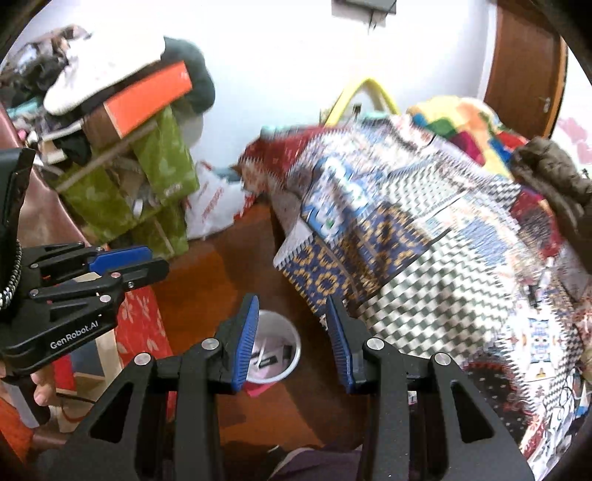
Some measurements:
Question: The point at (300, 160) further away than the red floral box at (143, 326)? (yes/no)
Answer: No

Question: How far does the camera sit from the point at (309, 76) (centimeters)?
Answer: 95.0

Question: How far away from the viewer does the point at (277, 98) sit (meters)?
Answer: 0.988

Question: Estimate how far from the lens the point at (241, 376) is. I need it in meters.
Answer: 0.071

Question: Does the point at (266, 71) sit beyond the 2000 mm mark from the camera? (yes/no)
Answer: No

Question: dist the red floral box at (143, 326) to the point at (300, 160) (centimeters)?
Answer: 63.0

